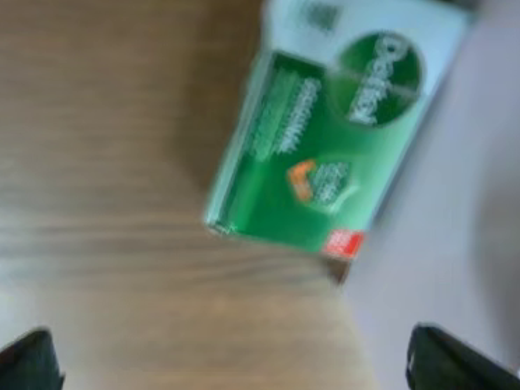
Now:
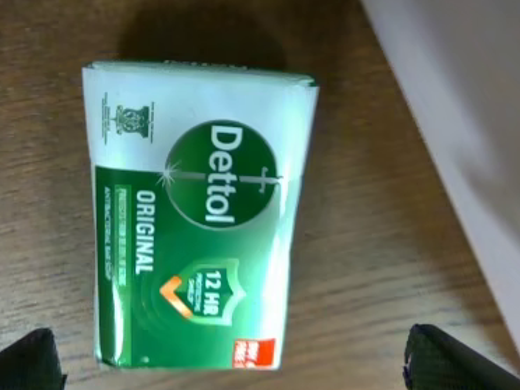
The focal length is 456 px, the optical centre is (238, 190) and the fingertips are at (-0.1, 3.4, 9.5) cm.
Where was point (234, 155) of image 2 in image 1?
[392, 65]
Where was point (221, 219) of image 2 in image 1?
[366, 118]
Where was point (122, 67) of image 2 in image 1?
out of view
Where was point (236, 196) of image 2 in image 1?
[384, 101]
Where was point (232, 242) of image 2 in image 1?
[366, 140]
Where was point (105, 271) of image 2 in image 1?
[252, 143]
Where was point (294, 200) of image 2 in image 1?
[422, 115]
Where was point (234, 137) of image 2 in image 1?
[397, 49]
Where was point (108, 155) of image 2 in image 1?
[288, 40]
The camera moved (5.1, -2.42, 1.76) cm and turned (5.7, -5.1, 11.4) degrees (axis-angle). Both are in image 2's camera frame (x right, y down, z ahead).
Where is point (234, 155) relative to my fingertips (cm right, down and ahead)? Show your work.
Same point in image 1: (392, 65)
Lens distortion: small
With the camera's turn undone = (392, 65) rotated by (-5.7, 5.1, -11.4) degrees = (410, 77)
Shift in x = 410 - 234 = 176 px
Pixels from centre = 410 - 238 = 172 px
Depth = (focal length * move right - pixels from centre * move ahead) / shift = (456 * 5.1 - 172 * 1.76) / 176 = (2325.6 - 302.72) / 176 = 2022.88 / 176 = 11.5 cm
Right of the camera = (x - centre x) * depth / focal length = (234 - 238) * 11.5 / 456 = -0.1 cm
Down from the camera = (y - centre y) * depth / focal length = (155 - 190) * 11.5 / 456 = -0.9 cm
Offset = (right, down, depth) - fingertips = (-0.1, -0.9, 11.5) - (-0.1, 3.4, 9.5) = (0.0, -4.3, 2.0) cm
Would the fingertips close on that exact spot? no
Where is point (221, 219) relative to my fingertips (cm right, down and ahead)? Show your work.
Same point in image 1: (366, 118)
Lens distortion: small
With the camera's turn undone = (366, 118) rotated by (-5.7, 5.1, -11.4) degrees = (396, 134)
Shift in x = 396 - 221 = 175 px
Pixels from centre = 396 - 238 = 158 px
Depth = (focal length * move right - pixels from centre * move ahead) / shift = (456 * 5.1 - 158 * 1.76) / 175 = (2325.6 - 278.08) / 175 = 2047.52 / 175 = 11.7 cm
Right of the camera = (x - centre x) * depth / focal length = (221 - 238) * 11.7 / 456 = -0.4 cm
Down from the camera = (y - centre y) * depth / focal length = (219 - 190) * 11.7 / 456 = 0.7 cm
Offset = (right, down, depth) - fingertips = (-0.4, 0.7, 11.7) - (-0.1, 3.4, 9.5) = (-0.3, -2.7, 2.2) cm
Would the fingertips close on that exact spot? no
